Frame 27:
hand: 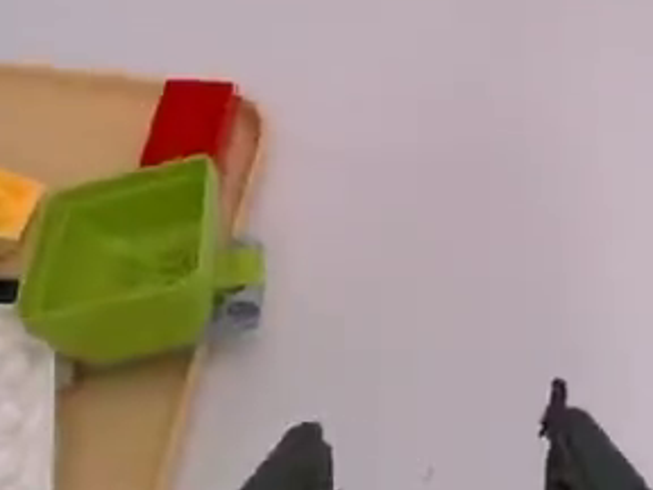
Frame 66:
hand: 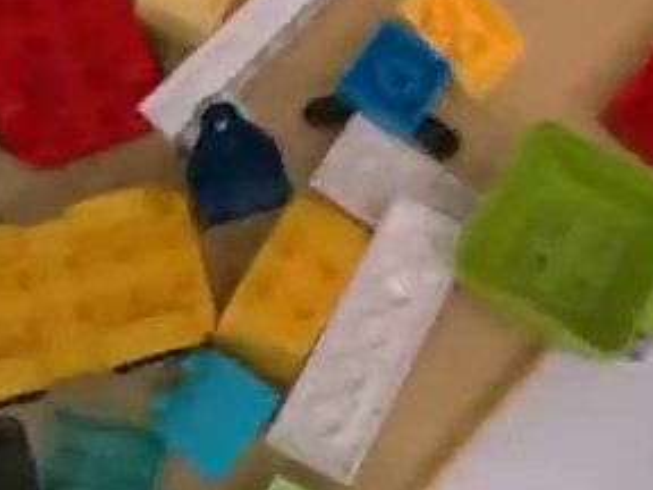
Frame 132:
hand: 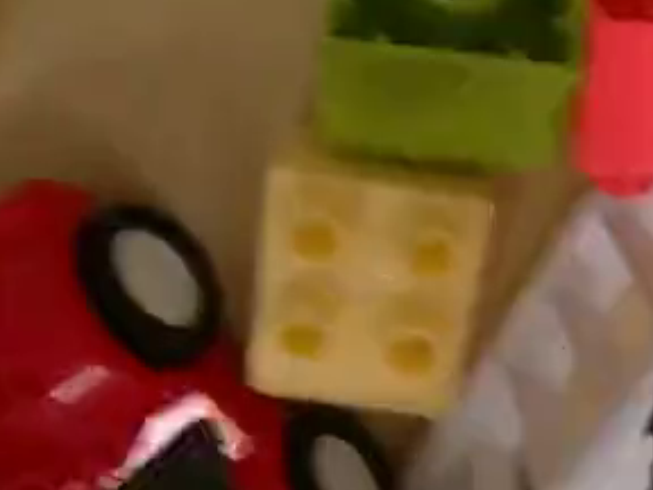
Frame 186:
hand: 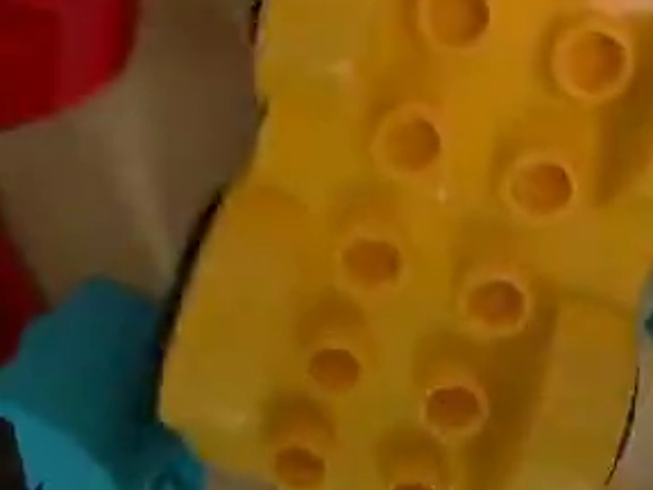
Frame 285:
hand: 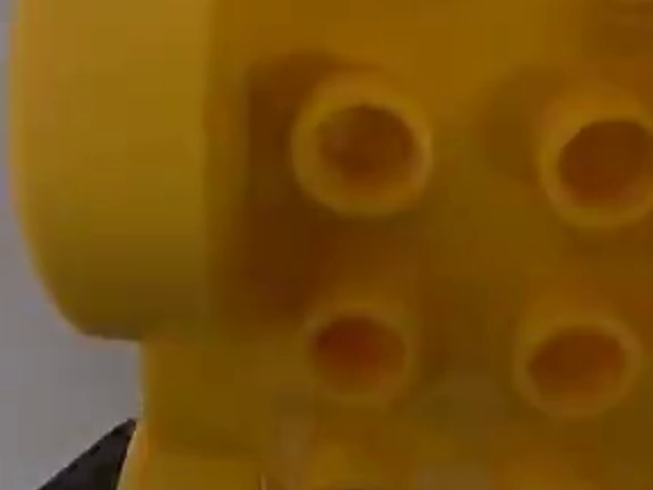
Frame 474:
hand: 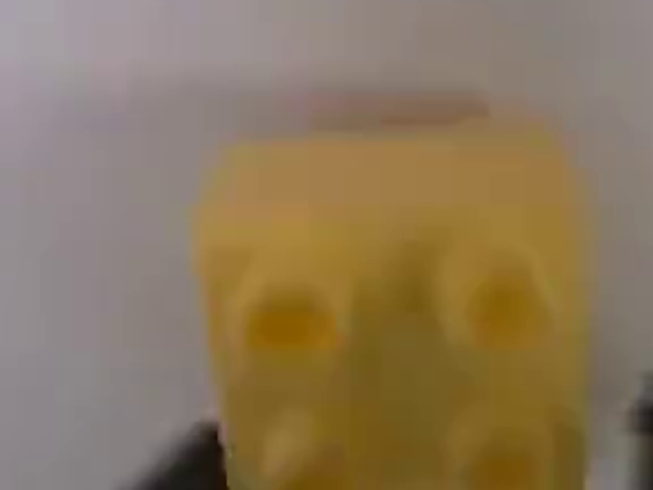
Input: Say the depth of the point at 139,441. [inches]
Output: 4.8
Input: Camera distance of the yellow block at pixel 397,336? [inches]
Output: 2.9
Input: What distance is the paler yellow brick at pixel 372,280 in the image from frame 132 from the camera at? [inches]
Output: 5.2
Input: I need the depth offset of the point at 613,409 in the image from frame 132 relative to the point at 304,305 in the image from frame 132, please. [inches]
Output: -0.9
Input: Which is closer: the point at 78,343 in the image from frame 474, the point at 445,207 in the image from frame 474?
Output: point at 445,207 in the image from frame 474
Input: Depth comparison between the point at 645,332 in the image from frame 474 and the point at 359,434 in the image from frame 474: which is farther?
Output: point at 645,332 in the image from frame 474
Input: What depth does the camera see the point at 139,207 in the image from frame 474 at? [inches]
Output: 4.2
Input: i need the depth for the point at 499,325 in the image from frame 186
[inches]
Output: 4.3
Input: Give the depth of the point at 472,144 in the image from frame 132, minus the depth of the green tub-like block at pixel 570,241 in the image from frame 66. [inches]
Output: -7.6
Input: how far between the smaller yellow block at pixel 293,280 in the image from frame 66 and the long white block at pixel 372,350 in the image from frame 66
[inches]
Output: 1.4
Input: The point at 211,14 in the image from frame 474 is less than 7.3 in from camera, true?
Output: Yes.
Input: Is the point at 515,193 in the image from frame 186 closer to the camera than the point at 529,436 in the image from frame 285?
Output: No.
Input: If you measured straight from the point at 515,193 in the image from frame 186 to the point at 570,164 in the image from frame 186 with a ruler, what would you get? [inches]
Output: 0.3
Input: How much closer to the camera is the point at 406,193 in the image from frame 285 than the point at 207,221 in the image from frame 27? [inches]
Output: 9.8
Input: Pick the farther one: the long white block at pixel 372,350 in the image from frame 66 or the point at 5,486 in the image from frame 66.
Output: long white block at pixel 372,350 in the image from frame 66
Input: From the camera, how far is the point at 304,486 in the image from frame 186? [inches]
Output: 4.9
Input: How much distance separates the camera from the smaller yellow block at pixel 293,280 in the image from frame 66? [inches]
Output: 12.3
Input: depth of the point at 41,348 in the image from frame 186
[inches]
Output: 5.1
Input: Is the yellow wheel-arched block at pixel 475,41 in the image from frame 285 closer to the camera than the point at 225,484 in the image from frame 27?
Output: Yes.
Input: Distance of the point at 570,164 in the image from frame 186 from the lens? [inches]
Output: 3.9
